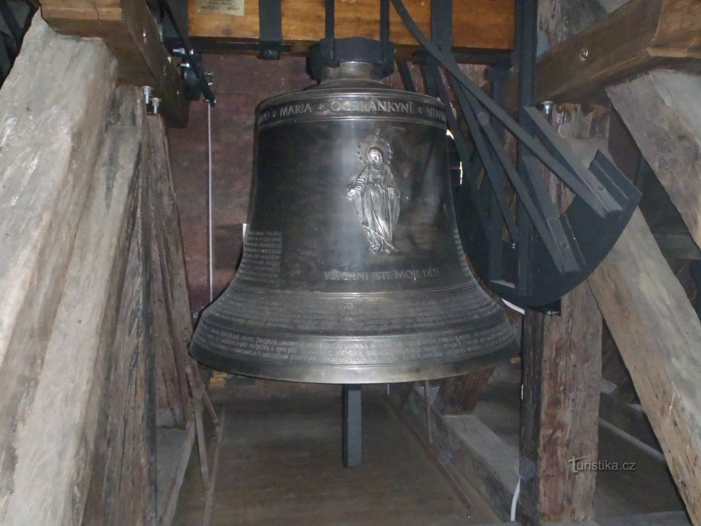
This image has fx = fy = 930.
(1) From the camera, how far is the relief of virgin mary?
Solution: about 3.03 metres
(2) Compute the real length of the relief of virgin mary.
Solution: about 0.34 metres
(3) How far away does the bronze church bell sit from the point where this was shot?
Solution: about 3.04 metres
(4) From the image, estimate how long the bronze church bell really is.
Solution: about 1.05 metres
